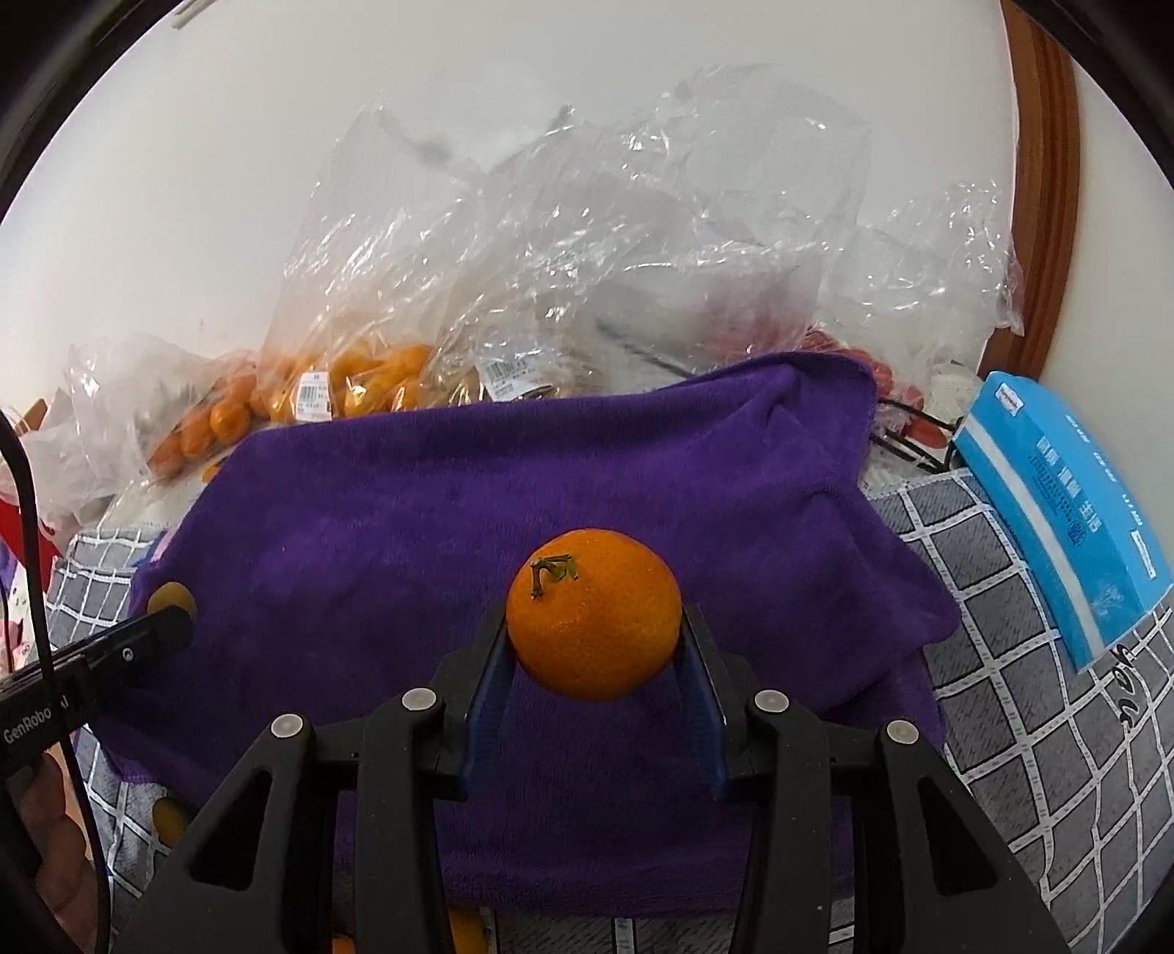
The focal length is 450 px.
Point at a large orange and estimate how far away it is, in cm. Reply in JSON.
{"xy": [593, 604], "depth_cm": 9.3}
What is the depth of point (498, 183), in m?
0.24
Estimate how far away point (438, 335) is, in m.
0.28
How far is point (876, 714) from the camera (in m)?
0.10
